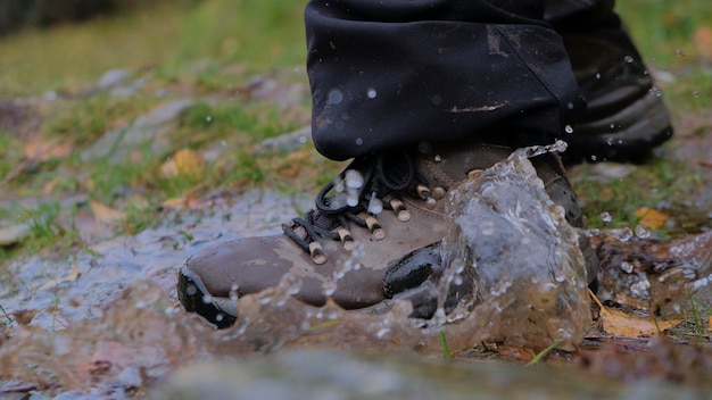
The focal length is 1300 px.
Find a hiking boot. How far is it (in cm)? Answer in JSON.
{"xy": [358, 234], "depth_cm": 92.2}
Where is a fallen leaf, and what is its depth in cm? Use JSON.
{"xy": [629, 323], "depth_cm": 91.1}
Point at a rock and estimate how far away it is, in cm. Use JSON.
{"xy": [139, 133], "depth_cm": 176.3}
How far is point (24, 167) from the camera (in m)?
1.753
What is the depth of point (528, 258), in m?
0.846
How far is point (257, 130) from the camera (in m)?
1.636
